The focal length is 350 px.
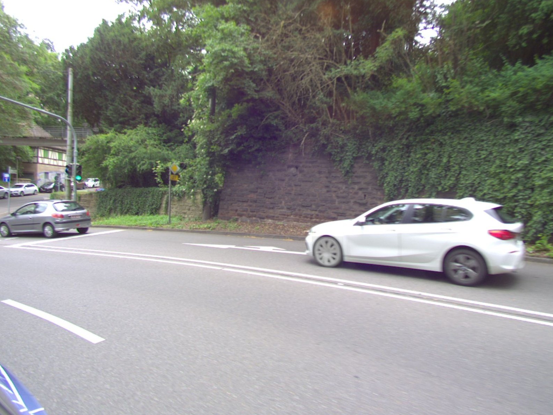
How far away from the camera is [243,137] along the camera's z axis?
49.1ft

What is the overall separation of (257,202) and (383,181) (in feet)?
17.7

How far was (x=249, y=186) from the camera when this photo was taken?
15.0 metres

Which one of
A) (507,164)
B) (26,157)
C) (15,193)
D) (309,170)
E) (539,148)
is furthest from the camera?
(26,157)

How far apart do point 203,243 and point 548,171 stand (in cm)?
974

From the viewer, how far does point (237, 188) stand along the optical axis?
15253mm

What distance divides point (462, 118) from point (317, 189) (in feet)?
17.4

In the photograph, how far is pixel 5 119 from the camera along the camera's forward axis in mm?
35708

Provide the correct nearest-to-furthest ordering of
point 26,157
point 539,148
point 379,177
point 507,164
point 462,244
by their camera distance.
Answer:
point 462,244 → point 539,148 → point 507,164 → point 379,177 → point 26,157

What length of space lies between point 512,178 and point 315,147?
6523mm

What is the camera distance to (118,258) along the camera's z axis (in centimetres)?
890

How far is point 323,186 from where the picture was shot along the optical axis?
43.0 feet

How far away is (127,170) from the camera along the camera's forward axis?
1895 centimetres

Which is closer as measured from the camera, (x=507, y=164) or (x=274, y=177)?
(x=507, y=164)

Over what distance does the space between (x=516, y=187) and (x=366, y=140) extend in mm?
4761

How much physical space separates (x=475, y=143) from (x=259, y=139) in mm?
8195

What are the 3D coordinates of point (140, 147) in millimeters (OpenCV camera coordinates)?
(-7691, -3274, 19918)

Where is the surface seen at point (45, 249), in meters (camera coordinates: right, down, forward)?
(-7.03, 1.24, 10.84)

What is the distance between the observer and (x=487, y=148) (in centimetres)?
952

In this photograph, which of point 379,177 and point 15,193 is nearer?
point 379,177

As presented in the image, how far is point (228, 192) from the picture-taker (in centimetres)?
1552

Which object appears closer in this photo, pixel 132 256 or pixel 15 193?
pixel 132 256

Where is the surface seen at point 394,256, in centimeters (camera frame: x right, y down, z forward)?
(223, 89, 654)
